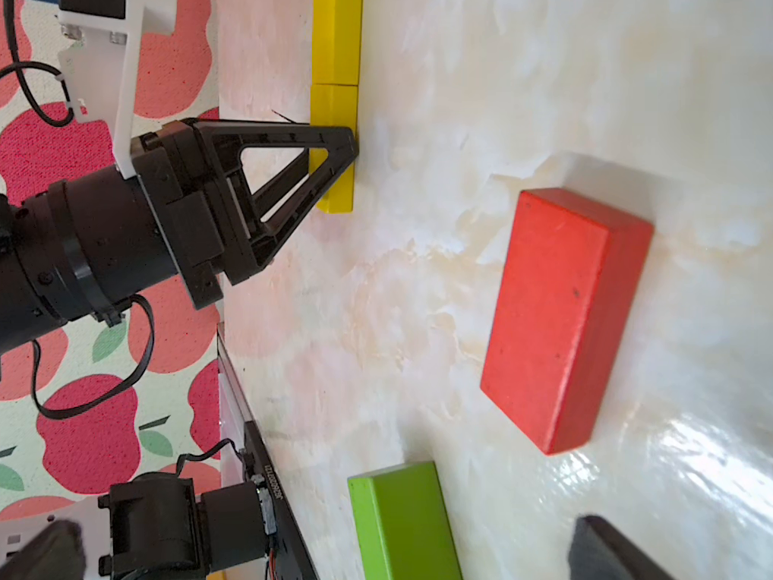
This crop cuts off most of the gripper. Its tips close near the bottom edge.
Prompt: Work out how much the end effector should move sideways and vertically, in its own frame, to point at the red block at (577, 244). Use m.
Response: 0.060 right and 0.037 up

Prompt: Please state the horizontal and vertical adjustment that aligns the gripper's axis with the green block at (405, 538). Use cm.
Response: 3.2 right and 9.1 down

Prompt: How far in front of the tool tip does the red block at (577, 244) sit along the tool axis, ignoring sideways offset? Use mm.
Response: 47

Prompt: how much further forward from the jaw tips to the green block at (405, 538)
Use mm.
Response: 69

